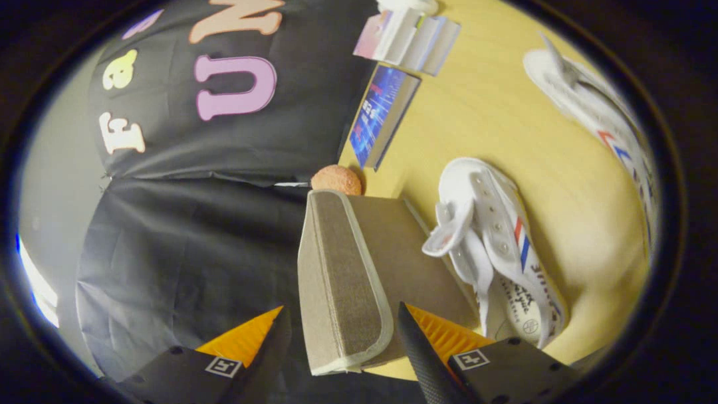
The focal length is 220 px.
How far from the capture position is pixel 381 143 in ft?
1.47

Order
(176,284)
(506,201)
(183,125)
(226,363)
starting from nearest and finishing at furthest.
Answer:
(226,363)
(506,201)
(176,284)
(183,125)

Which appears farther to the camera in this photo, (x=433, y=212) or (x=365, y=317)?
(x=433, y=212)

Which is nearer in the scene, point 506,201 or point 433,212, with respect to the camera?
point 506,201

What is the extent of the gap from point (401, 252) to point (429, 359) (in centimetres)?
17.3

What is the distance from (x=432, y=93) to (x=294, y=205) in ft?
2.42

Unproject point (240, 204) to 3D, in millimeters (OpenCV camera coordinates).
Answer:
(-491, 4, 820)

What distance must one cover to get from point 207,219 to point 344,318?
0.84 metres

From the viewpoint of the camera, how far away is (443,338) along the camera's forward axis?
0.09m

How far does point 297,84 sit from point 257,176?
0.50 m

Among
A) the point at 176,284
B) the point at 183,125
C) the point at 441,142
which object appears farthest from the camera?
the point at 183,125

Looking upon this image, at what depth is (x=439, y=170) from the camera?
307 millimetres

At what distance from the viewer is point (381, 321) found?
5.81 inches

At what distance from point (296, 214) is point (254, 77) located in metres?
0.65

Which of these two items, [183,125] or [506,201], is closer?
[506,201]

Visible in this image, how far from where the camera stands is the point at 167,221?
0.66 meters

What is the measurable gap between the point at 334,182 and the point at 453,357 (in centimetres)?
52.9

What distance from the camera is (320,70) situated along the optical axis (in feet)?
2.03

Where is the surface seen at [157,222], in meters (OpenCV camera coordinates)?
(-0.859, 0.069, 0.631)

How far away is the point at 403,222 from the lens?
300mm

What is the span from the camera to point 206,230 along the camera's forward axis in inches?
27.37

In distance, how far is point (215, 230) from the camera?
27.87 inches

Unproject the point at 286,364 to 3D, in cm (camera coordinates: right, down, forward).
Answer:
(-21.6, 56.9, 46.2)
